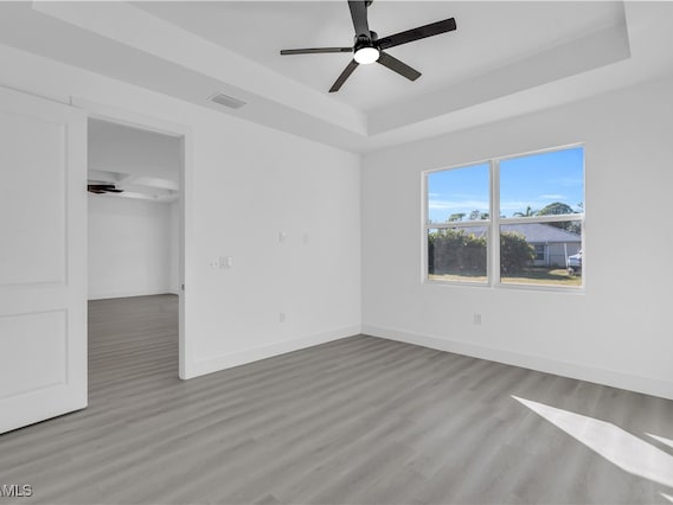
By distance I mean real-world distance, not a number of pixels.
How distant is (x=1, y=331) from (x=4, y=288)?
290 mm

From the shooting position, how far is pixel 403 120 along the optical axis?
14.1 ft

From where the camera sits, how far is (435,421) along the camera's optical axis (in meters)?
2.73

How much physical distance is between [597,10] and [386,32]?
152 cm

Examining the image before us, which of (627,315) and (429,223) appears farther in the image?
(429,223)

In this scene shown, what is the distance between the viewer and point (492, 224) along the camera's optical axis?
14.4ft

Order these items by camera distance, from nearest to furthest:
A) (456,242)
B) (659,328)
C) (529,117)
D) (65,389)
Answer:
(65,389) < (659,328) < (529,117) < (456,242)

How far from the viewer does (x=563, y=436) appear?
252 centimetres

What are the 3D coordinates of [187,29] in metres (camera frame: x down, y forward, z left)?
(-1.76, 2.87, 1.17)

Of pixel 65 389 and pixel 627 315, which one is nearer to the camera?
pixel 65 389

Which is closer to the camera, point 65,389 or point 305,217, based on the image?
point 65,389

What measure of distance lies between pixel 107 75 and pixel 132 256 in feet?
27.2

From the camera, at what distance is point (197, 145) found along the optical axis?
3691 mm

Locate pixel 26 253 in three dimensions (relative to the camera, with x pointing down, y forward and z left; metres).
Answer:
(0.00, 2.58, 2.21)

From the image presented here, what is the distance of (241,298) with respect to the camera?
408 cm

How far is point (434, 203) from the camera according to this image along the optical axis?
4.94m

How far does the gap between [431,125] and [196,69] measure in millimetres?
2595

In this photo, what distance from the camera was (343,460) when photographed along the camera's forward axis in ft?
7.28

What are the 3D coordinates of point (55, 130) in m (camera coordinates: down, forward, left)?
(-0.91, 2.71, 2.11)

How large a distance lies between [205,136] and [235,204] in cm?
75

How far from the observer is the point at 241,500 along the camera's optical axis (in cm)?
185

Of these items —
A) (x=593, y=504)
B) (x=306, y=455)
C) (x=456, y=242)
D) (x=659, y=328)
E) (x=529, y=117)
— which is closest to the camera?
(x=593, y=504)

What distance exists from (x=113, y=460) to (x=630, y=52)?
4.51 meters
